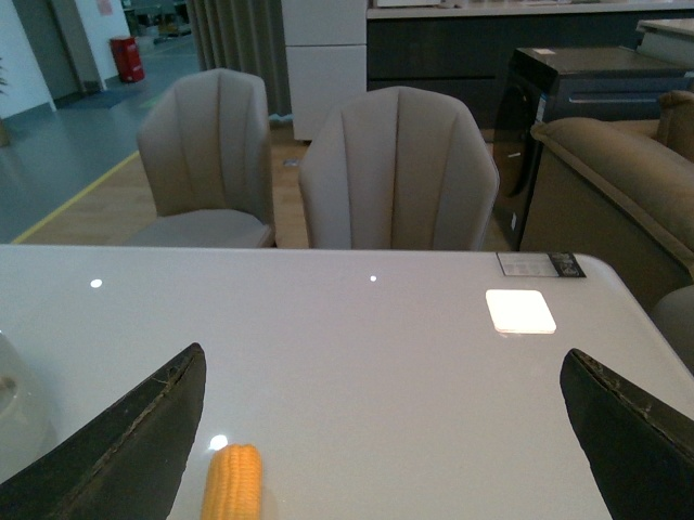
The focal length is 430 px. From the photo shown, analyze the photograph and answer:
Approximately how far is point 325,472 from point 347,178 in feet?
2.393

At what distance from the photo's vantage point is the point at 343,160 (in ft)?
3.357

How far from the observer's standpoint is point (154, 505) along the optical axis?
79mm

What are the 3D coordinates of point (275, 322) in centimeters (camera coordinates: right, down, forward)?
(-10.9, 8.7, 65.9)

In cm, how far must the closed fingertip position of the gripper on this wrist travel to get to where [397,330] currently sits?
54.5

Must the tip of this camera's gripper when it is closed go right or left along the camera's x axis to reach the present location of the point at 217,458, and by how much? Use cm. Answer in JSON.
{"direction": "left", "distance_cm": 12.7}

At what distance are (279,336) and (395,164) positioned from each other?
1.875 ft

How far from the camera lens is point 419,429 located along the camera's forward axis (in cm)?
48.9

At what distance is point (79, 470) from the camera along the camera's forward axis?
0.206 feet

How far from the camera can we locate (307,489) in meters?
0.422

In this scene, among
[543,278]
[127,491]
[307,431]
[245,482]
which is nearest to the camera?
[127,491]

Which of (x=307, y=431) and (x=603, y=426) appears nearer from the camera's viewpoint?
(x=603, y=426)

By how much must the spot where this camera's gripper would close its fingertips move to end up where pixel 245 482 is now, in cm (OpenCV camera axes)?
(-9.6, 16.7, 27.3)

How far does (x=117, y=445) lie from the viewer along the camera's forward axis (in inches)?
2.67

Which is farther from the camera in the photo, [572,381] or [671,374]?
[671,374]

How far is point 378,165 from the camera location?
3.373ft

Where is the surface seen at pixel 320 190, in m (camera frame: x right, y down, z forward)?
(-0.063, -0.175, 1.009)

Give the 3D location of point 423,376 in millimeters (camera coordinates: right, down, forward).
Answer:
(98, 144, 558)

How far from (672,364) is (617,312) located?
11.0 cm

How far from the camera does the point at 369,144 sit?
39.96 inches

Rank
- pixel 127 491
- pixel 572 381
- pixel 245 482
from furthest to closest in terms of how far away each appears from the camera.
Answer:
1. pixel 245 482
2. pixel 572 381
3. pixel 127 491

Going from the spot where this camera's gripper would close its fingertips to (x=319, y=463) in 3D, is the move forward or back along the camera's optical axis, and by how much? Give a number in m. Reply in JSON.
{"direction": "forward", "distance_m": 0.348}

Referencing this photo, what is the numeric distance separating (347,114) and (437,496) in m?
0.827

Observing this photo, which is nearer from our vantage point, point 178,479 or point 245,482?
point 178,479

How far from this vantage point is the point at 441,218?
3.401 ft

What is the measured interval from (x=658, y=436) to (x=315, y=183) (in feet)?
3.166

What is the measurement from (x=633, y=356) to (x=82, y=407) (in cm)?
71.2
